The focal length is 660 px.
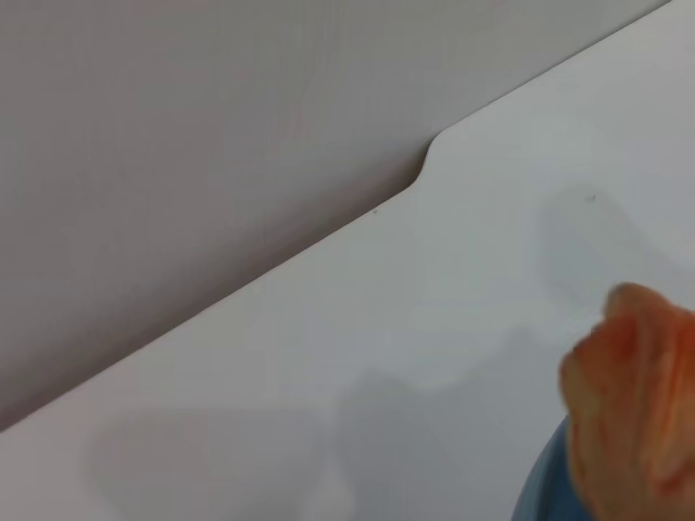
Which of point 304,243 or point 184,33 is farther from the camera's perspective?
point 304,243

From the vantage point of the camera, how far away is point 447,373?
0.341 metres

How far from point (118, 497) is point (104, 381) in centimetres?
5.8

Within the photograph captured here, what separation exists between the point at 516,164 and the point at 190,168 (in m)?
0.230

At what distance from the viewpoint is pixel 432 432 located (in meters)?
0.322

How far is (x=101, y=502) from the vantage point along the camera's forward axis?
0.291 meters

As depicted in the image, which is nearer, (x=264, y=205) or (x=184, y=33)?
(x=184, y=33)

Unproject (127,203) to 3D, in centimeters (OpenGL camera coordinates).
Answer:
(-9.4, 2.7, -29.3)

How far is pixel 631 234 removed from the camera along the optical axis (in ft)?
1.343

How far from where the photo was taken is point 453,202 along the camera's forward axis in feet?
1.357

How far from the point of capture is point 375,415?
1.065 feet

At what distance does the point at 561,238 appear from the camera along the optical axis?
1.324 feet

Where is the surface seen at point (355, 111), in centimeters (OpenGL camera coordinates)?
(0.8, 8.4, -36.4)

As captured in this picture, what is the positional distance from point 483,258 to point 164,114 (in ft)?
0.666

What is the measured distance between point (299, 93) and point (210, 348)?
0.446 ft

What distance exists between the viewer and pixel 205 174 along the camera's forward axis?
1.031 ft

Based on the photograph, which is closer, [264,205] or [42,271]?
[42,271]
